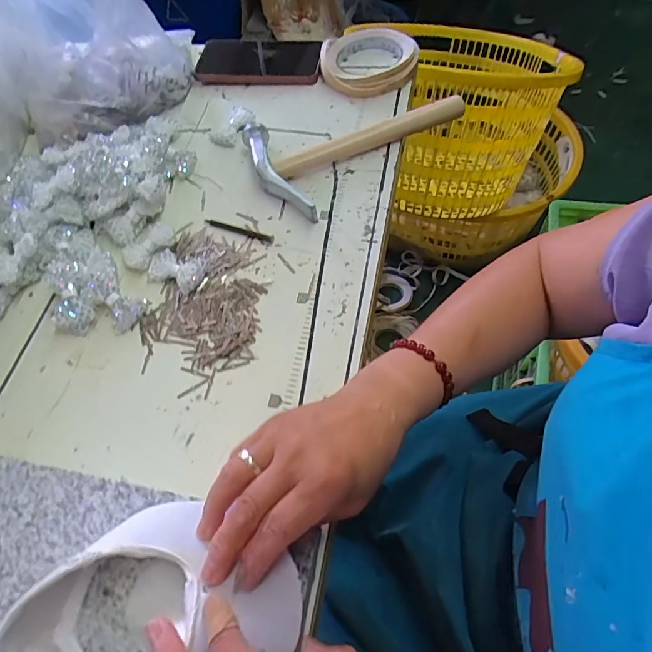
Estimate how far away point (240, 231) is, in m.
0.446
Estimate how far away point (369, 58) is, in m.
0.536
